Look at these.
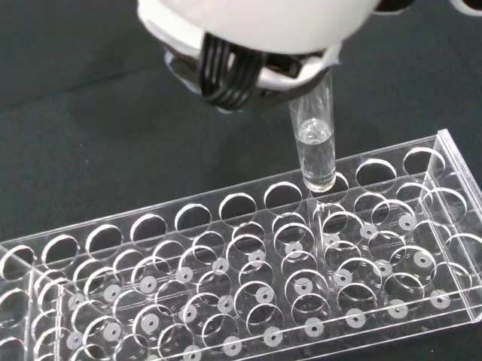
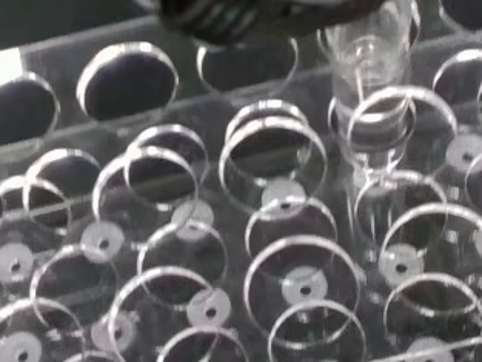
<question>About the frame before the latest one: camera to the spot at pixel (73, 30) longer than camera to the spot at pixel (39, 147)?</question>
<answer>Yes</answer>
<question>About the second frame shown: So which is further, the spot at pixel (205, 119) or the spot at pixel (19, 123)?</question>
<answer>The spot at pixel (19, 123)</answer>
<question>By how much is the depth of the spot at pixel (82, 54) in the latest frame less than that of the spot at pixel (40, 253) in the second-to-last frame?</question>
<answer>7 centimetres</answer>
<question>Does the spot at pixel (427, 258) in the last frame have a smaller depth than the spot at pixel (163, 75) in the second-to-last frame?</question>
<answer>Yes</answer>
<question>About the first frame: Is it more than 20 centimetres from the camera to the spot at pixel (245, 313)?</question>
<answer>Yes</answer>
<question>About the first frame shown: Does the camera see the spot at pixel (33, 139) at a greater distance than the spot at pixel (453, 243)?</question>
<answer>Yes</answer>
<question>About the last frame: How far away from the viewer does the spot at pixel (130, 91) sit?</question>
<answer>26 centimetres</answer>
